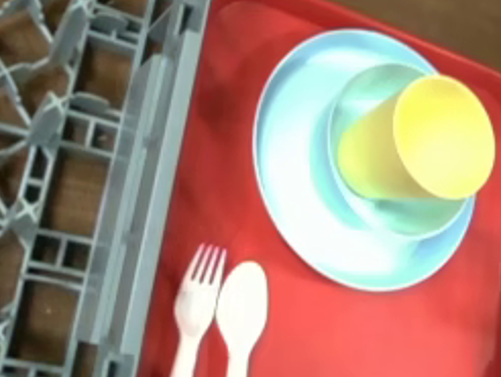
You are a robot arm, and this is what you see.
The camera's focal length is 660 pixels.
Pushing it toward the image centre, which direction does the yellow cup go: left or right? left
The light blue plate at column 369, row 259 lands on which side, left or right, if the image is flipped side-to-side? left
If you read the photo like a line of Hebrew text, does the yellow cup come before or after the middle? before
